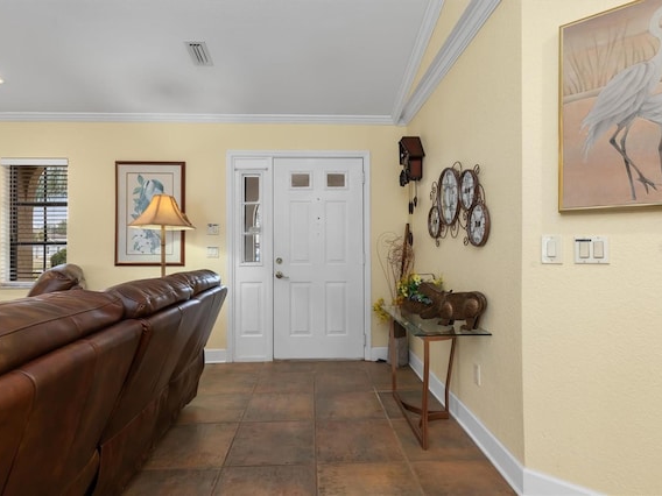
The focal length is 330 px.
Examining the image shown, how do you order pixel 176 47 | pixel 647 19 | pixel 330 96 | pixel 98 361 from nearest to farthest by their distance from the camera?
pixel 98 361, pixel 647 19, pixel 176 47, pixel 330 96

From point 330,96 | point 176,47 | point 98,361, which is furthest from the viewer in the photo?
point 330,96

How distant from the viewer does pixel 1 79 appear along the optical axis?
2.88m

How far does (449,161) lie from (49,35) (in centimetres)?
313

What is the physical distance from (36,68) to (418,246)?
3.65 meters

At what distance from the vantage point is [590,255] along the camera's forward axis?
1.44 m

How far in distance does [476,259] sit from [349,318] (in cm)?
175

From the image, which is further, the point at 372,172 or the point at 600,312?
the point at 372,172

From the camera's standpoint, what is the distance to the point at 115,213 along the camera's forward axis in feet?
11.1

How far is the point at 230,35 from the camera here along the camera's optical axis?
2.49 meters

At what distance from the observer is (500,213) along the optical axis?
1738 mm

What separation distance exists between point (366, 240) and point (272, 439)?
2049 mm

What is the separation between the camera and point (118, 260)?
11.0 ft

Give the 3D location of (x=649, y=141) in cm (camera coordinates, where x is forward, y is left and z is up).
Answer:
(130, -124, 42)

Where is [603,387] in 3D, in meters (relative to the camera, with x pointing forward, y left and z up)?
(1.42, -1.15, -0.59)

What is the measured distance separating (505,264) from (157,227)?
2938mm

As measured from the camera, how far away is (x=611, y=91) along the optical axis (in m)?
1.37

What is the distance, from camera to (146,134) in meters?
3.39

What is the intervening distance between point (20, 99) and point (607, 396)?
193 inches

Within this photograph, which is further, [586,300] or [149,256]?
[149,256]

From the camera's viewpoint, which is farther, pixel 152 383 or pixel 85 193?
pixel 85 193

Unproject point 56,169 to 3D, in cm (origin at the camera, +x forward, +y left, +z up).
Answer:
(344, 288, 83)

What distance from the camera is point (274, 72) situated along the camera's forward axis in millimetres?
2871
